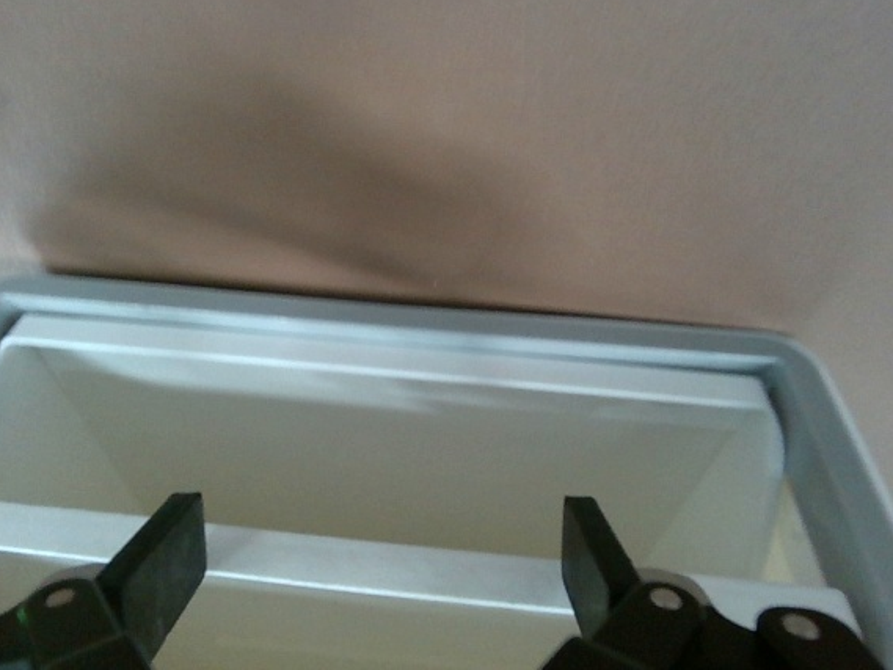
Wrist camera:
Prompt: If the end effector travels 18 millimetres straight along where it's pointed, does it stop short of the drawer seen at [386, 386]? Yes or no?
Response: yes

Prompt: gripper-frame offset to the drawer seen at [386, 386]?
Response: left 1 millimetre; up 31 millimetres; forward 39 millimetres

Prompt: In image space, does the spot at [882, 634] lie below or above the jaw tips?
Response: below

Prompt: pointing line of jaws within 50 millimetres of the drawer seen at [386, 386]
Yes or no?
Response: yes

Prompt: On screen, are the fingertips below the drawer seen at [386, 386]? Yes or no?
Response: yes

